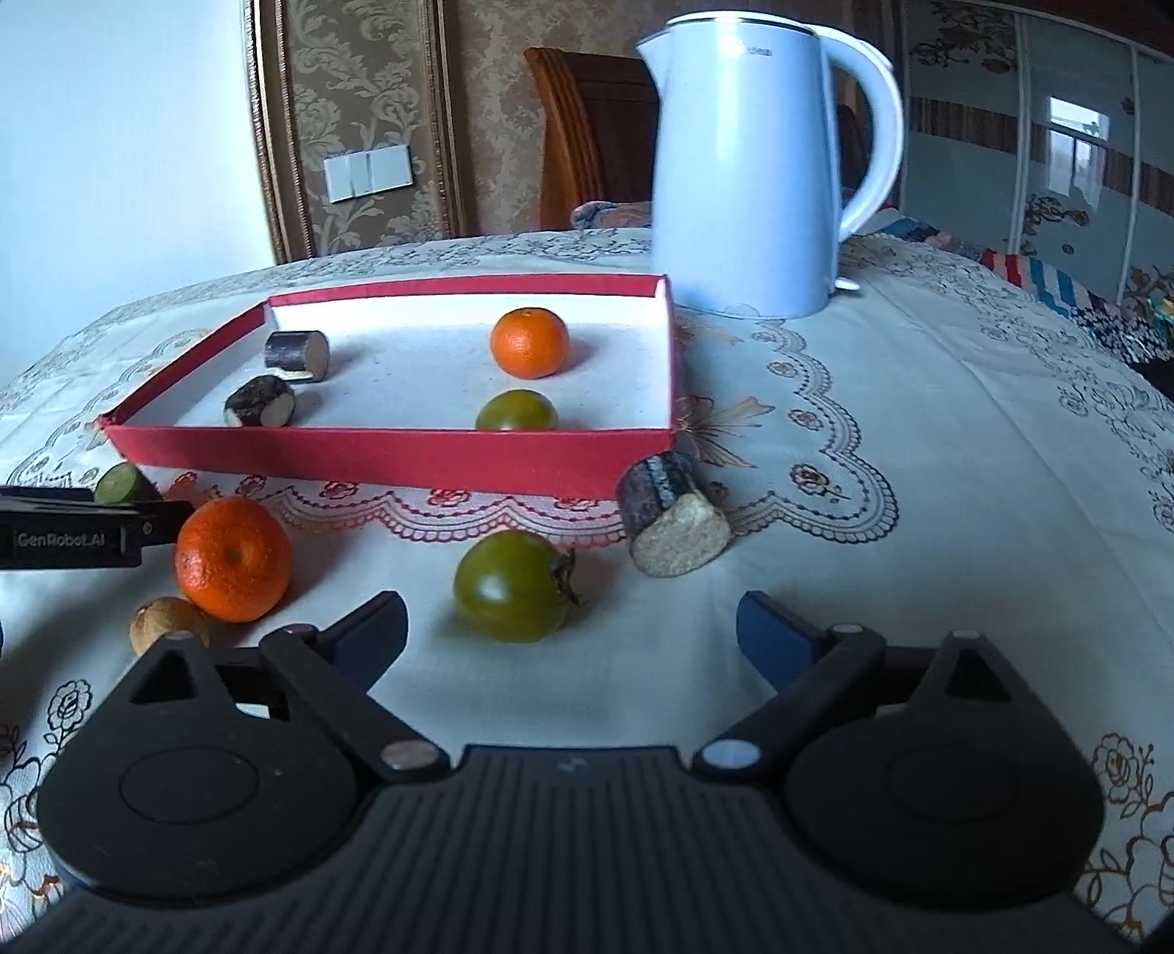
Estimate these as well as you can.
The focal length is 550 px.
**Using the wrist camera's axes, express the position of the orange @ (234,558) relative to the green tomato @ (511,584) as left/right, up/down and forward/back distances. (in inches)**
left 3.7, then up 0.1, then forward 0.3

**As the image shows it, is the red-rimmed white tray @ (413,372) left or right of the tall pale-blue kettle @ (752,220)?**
left

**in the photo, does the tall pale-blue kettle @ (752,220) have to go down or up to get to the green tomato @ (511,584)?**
down

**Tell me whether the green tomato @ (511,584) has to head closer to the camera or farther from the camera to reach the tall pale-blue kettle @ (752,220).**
farther

